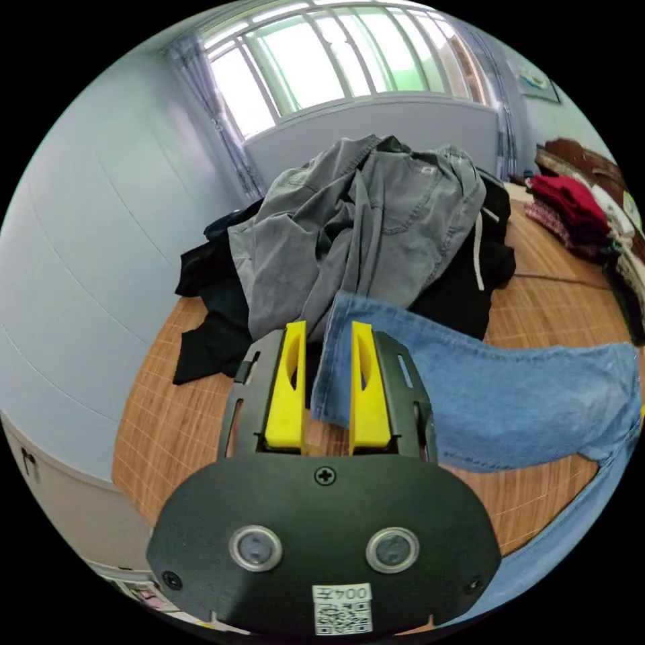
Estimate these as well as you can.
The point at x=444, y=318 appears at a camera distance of 251 millimetres.
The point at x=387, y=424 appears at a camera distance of 66 millimetres.
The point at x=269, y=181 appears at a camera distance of 1324 millimetres.
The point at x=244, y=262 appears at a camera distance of 428 millimetres.
